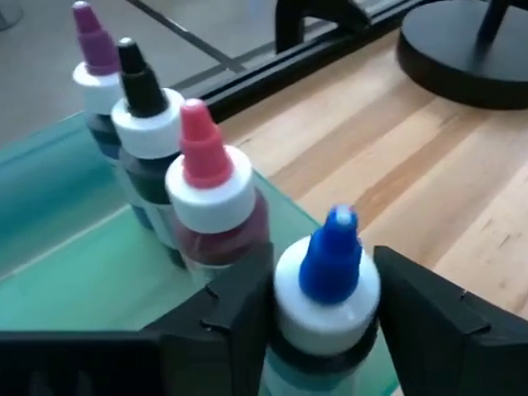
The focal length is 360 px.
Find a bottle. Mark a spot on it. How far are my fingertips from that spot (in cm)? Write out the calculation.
Where the fingertips would meet: pixel (330, 263), depth ≈ 11.0 cm
Bottle: pixel (220, 205), depth ≈ 10.5 cm
Forward = object depth - fingertip depth = 10.5 - 11.0 = -0.5 cm
Right of the fingertips ≈ -3.3 cm
Down from the fingertips ≈ -1.8 cm
Total distance = sqrt(forward^2 + right^2 + down^2) = sqrt((-0.5)^2 + (-3.3)^2 + (-1.8)^2) = 3.8 cm
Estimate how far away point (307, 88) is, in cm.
31.0
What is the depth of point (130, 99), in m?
0.124
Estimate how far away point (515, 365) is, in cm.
4.6
